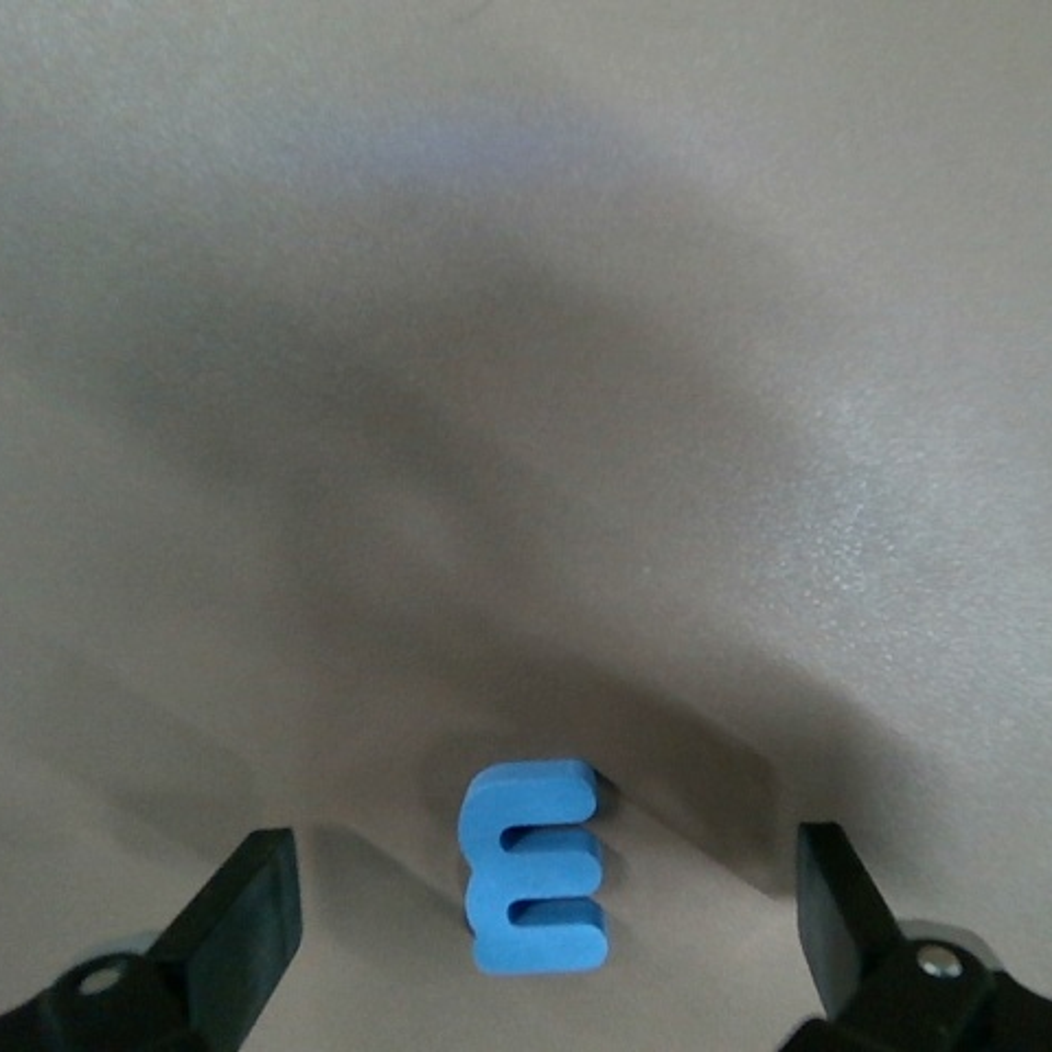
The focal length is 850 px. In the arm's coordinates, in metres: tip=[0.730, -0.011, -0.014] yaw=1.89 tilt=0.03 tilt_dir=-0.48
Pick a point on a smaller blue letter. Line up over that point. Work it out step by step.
Smaller blue letter: pixel (535, 860)
Where the gripper would land: (549, 838)
Gap right in the image: about 0.000 m
Gap up in the image: about 0.005 m, after correcting for the viewing angle (in raw pixels, the point is below the landing spot)
Image right, in the arm's axes = (cos(yaw), sin(yaw)) = (cos(1.89), sin(1.89)) = (-0.314, 0.949)
Image up, in the arm's axes = (-sin(yaw), cos(yaw)) = (-0.949, -0.314)
Move = gap right * image right + gap up * image up = 0.000 * (-0.314, 0.949) + 0.005 * (-0.949, -0.314) = (-0.005, -0.002) m
New position = tip + move = (0.730, -0.011) + (-0.005, -0.002) = (0.725, -0.013) m
Length of the move = sqrt((-0.005)^2 + (-0.002)^2) = 0.005 m
Lined up to begin with (within 0.02 m)? 0.005 < 0.02, so yes
